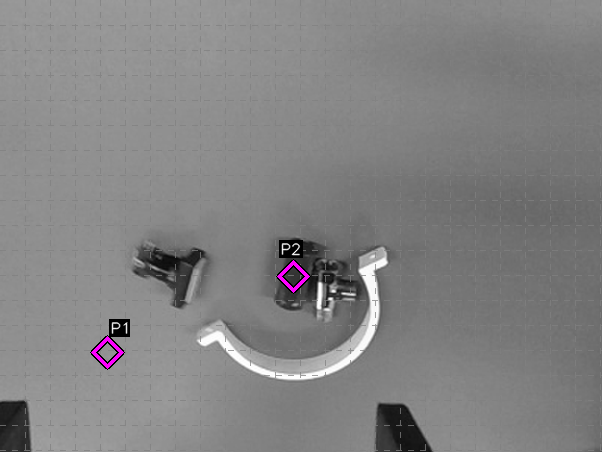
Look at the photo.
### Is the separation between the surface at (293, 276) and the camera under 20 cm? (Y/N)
N

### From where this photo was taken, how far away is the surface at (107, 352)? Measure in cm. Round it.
Roughly 60 cm

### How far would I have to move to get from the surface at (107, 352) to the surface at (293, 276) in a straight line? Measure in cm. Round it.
Roughly 22 cm

